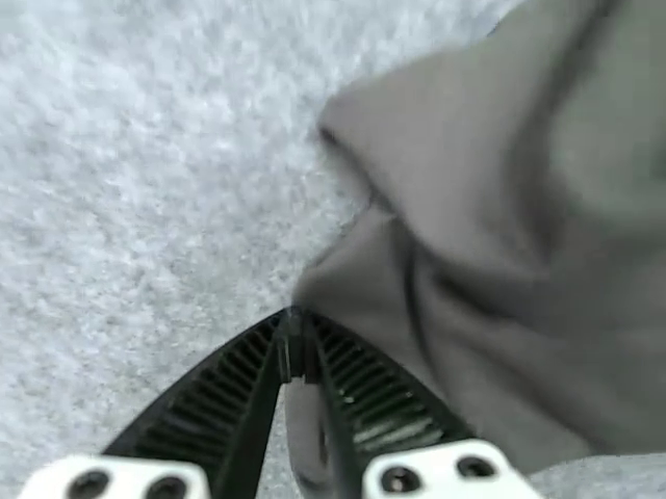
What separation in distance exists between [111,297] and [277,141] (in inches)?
2.58

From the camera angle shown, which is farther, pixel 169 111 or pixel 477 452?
pixel 169 111

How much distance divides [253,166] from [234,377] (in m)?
0.049

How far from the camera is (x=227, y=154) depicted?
0.113 m

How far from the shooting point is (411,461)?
0.074 m

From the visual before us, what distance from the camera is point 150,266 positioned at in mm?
128

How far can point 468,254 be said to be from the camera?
0.377ft

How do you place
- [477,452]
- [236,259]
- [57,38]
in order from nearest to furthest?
1. [477,452]
2. [57,38]
3. [236,259]

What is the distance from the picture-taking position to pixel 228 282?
0.427ft

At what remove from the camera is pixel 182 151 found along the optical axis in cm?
11.2

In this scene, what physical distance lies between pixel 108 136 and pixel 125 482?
0.076 metres

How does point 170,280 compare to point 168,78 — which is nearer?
point 168,78

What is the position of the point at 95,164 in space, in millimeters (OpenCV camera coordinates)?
(-54, -19, 114)

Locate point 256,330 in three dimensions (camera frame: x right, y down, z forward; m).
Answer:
(-0.016, 0.022, 0.119)

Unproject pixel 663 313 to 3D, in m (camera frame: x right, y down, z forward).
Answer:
(0.087, 0.018, 0.121)

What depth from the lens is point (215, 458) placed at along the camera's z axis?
3.17 inches

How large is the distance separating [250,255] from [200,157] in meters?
0.029

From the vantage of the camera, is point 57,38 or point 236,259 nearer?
point 57,38

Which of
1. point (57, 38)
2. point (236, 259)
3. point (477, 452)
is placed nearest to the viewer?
point (477, 452)

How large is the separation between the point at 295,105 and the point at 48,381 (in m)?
0.115

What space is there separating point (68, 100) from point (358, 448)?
0.096m

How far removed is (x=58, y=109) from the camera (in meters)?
0.108

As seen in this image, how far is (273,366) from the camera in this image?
11.2cm
